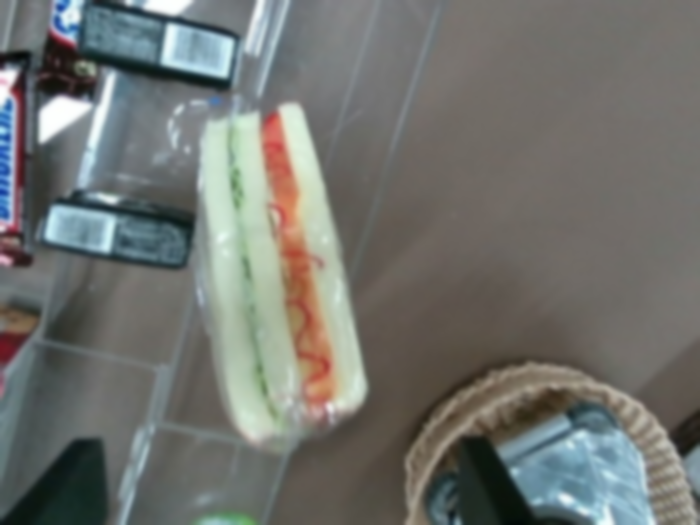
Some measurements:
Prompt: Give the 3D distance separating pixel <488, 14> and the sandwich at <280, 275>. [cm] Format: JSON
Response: {"answer_cm": 30.4}

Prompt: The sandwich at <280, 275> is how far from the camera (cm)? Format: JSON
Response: {"answer_cm": 23.7}

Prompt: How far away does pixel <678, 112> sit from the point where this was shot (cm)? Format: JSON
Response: {"answer_cm": 48.5}

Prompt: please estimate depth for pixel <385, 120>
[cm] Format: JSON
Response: {"answer_cm": 44.5}

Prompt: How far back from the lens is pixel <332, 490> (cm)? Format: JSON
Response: {"answer_cm": 52.3}

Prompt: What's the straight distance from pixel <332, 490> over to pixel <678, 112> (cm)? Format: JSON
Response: {"answer_cm": 42.3}

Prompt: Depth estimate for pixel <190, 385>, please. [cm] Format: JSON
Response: {"answer_cm": 47.1}

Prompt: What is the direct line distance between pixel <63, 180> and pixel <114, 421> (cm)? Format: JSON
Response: {"answer_cm": 19.2}

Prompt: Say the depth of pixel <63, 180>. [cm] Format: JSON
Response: {"answer_cm": 41.0}

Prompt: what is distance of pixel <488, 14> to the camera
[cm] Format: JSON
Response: {"answer_cm": 43.8}

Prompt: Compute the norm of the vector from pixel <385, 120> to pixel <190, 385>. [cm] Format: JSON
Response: {"answer_cm": 25.4}

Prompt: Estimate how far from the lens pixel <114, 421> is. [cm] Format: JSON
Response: {"answer_cm": 46.7}

